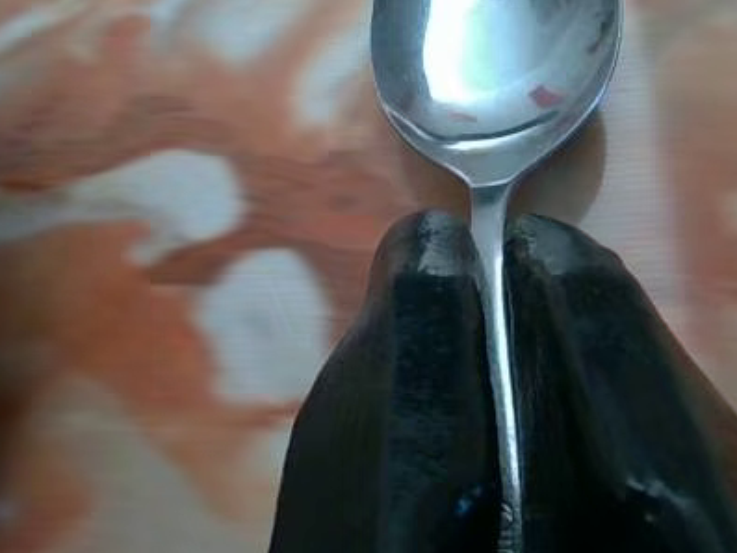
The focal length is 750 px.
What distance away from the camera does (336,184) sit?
0.399ft

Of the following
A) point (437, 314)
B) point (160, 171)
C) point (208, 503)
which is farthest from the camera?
point (160, 171)

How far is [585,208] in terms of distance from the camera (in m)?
0.11

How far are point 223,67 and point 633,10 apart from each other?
74 mm

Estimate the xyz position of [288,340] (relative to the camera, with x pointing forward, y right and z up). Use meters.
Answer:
(0.113, -0.012, -0.009)

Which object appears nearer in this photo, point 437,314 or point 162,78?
point 437,314

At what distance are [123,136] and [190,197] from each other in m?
0.02

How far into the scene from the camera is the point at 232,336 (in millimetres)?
116

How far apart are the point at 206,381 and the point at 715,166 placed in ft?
0.27

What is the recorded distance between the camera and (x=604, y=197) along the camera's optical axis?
0.11 metres

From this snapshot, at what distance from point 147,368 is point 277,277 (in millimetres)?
24

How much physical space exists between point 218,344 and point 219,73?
55 mm

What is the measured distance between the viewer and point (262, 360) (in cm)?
11.2

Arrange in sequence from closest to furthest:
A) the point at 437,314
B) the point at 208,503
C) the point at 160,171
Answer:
the point at 437,314
the point at 208,503
the point at 160,171

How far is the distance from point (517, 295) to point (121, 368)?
0.214 ft

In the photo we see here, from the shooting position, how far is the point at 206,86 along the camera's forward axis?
0.14 metres

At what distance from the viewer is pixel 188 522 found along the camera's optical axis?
0.10 meters

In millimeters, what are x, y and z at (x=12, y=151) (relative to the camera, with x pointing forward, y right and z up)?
(150, -71, 25)

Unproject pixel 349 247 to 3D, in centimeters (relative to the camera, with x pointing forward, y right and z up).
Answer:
(11.6, -0.3, 0.5)

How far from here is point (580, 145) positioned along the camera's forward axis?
0.382 ft

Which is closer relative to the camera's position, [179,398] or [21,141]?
[179,398]

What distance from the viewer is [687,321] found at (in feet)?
0.33

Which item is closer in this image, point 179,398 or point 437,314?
point 437,314
